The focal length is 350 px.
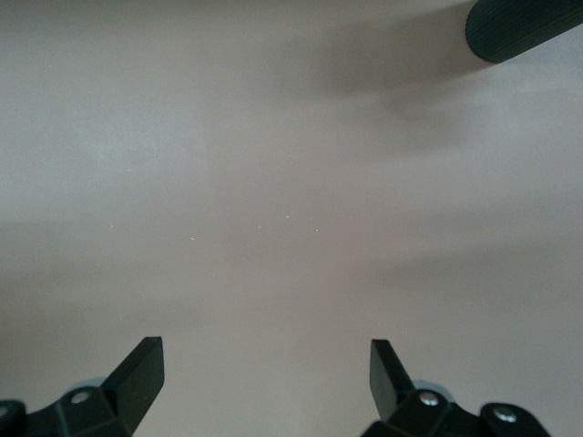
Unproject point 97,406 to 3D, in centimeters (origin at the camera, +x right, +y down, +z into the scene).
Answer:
(-5.9, 5.6, 10.4)

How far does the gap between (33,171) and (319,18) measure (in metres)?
0.50

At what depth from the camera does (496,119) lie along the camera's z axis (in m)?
0.53

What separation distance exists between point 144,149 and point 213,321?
0.30 meters

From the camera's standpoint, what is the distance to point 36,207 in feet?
1.85

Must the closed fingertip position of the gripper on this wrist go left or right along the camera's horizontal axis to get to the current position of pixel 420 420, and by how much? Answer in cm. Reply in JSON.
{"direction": "right", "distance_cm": 4.5}

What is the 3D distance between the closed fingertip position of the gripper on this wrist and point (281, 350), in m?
0.46

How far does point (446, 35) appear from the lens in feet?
1.68

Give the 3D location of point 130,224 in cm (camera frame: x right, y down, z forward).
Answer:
(-26.3, 0.7, 56.6)

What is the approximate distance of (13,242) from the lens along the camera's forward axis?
1.888 feet

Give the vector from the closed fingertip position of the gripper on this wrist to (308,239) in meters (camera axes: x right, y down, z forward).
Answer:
(0.034, -0.028, 0.400)

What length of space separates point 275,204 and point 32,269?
1.385 ft

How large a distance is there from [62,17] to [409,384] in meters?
0.66

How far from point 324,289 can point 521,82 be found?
0.43m

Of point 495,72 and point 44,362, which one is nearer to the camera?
point 495,72

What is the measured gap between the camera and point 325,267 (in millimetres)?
570

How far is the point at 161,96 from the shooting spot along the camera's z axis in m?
0.54

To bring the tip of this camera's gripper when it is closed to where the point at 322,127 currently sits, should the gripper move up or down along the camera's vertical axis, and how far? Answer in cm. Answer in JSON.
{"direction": "up", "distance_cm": 20.0}

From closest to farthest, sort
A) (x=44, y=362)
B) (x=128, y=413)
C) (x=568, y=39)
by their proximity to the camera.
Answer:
(x=128, y=413)
(x=568, y=39)
(x=44, y=362)

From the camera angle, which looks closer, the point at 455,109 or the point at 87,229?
the point at 455,109

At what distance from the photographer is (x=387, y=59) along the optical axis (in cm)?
51.9

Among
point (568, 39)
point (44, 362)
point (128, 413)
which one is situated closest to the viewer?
point (128, 413)

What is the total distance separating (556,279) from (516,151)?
22.0 cm

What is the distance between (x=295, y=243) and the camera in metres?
0.56

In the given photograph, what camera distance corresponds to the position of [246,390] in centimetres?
60.7

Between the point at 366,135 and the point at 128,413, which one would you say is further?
the point at 366,135

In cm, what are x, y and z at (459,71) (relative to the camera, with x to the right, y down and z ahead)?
(24.6, -22.1, 52.0)
